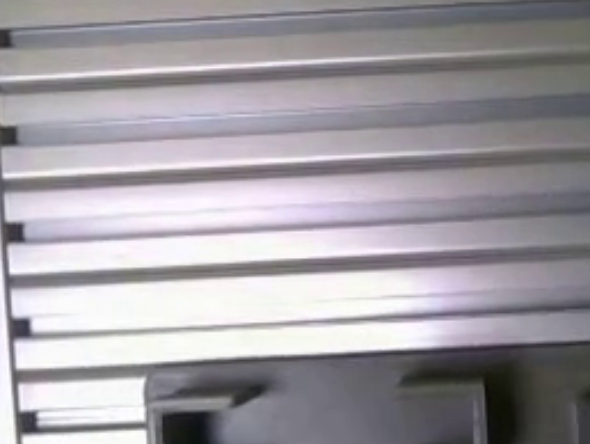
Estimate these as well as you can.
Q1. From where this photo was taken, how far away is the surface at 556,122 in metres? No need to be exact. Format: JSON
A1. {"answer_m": 0.37}

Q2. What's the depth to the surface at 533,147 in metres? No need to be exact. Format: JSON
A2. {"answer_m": 0.37}

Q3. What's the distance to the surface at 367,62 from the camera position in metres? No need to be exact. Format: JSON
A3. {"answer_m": 0.38}

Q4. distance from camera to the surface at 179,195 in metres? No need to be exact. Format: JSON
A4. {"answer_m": 0.39}

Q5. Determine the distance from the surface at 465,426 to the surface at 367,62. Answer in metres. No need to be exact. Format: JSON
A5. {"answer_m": 0.15}

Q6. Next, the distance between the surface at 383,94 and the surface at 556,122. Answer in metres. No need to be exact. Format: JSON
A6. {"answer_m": 0.07}

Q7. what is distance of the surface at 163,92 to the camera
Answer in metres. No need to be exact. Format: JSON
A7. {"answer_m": 0.40}

